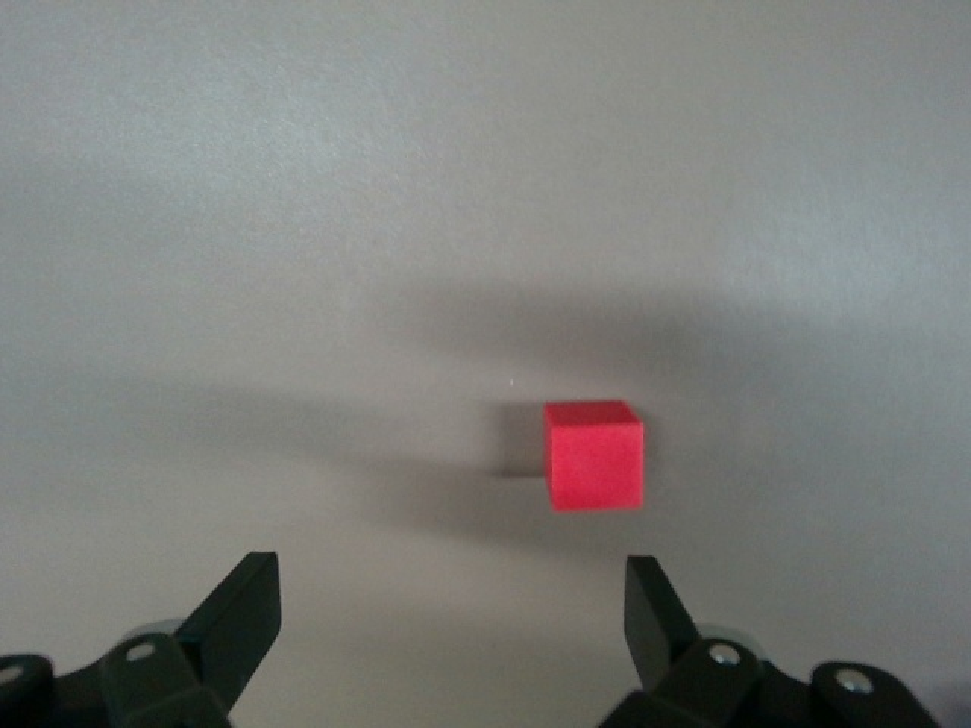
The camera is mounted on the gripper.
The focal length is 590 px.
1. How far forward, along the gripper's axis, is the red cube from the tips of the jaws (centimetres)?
~5.2 centimetres.
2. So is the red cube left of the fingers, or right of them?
Right.
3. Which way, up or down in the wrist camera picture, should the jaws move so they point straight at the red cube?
Up.
